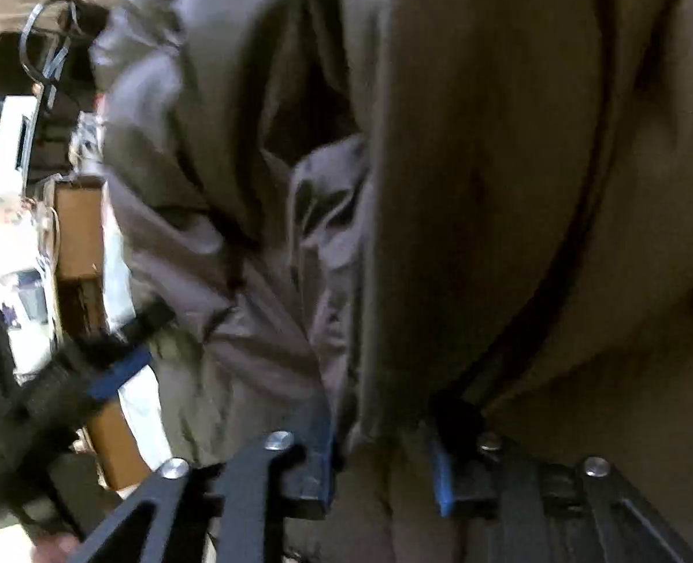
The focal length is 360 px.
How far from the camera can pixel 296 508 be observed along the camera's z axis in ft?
0.226

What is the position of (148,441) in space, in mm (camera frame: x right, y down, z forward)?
(-346, 267, 501)

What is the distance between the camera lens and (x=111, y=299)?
1.869 ft

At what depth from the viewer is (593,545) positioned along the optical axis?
0.040 m

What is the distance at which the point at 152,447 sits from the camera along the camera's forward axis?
0.493m

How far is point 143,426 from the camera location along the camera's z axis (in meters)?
0.506

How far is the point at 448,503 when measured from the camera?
6.4 cm

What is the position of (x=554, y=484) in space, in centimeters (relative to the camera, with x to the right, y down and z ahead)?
(4.4, 4.4, 5.9)

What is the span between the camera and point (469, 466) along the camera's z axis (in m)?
0.071

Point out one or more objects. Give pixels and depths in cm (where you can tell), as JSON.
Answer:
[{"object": "cardboard box", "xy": [77, 232], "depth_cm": 102.3}, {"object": "jacket", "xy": [566, 197]}]

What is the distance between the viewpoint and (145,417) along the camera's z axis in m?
0.487

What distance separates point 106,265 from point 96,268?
685 millimetres
